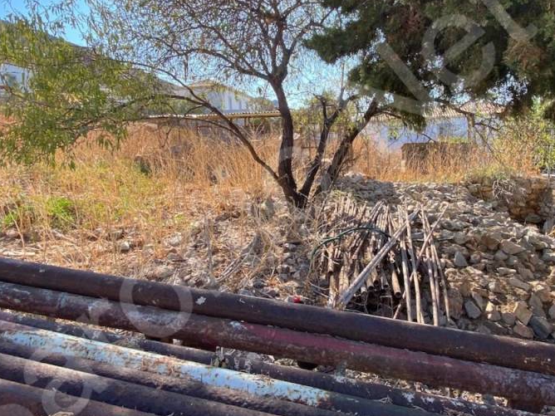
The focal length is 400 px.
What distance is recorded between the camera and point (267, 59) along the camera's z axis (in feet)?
13.4

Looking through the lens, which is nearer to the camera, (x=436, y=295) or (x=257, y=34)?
(x=436, y=295)

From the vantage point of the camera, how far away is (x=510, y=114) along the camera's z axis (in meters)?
2.52

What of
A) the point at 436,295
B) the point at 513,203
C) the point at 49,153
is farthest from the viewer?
the point at 513,203

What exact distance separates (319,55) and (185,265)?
2078 mm

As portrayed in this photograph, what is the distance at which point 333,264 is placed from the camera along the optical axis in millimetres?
3237

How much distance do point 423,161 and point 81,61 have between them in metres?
5.72

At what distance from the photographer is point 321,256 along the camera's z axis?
340 centimetres

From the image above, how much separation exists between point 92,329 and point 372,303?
1962mm

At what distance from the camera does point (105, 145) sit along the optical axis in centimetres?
355

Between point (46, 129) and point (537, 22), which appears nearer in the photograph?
point (537, 22)

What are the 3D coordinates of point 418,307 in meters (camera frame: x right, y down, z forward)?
(0.93, 0.64, 2.59)

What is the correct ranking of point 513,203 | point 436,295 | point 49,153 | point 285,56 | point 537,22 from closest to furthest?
point 537,22 < point 436,295 < point 49,153 < point 285,56 < point 513,203

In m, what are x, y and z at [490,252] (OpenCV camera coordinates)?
(1.99, 0.40, 3.56)

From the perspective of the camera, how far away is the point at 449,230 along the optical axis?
3.80 m

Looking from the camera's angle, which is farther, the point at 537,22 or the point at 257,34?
the point at 257,34

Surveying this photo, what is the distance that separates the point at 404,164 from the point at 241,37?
436 centimetres

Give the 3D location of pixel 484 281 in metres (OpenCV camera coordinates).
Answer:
(1.66, 0.58, 3.08)

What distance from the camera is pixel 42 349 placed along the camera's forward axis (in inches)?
49.0

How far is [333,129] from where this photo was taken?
4.61 m

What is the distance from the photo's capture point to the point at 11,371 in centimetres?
106

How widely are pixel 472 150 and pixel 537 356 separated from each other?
217 inches

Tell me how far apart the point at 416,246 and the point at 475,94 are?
5.01 feet
